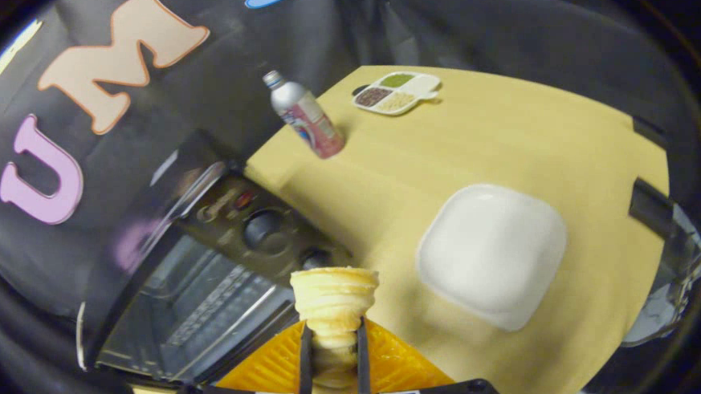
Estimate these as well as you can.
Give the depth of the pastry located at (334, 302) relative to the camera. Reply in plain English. The camera is separated from the pastry located at (334, 302) by 12.3cm.
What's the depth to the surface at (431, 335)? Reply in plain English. Along the camera's viewing axis, the surface at (431, 335) is 20.5cm out.
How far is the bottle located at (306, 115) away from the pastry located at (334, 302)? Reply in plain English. In the real scene, the bottle located at (306, 115) and the pastry located at (334, 302) are separated by 35.0cm, point to point.
